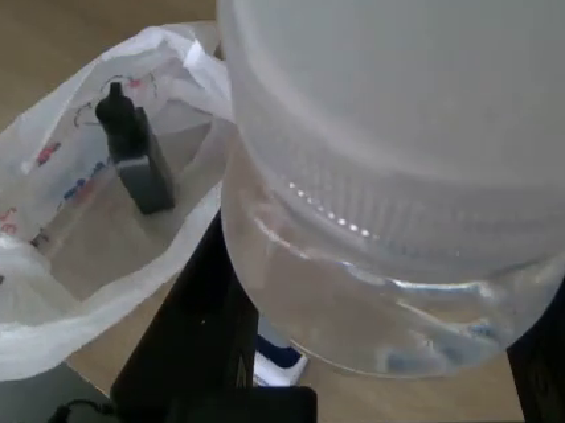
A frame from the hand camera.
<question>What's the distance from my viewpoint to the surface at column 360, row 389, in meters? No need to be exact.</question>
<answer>About 0.38 m</answer>
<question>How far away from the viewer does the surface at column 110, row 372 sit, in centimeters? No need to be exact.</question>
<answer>About 39 cm</answer>
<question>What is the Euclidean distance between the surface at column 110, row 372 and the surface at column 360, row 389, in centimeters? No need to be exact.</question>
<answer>About 22 cm</answer>
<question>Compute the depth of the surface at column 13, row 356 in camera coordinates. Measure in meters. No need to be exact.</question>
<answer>About 0.38 m</answer>
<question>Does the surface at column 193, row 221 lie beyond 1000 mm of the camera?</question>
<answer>No</answer>
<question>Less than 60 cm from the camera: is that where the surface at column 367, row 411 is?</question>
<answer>Yes</answer>
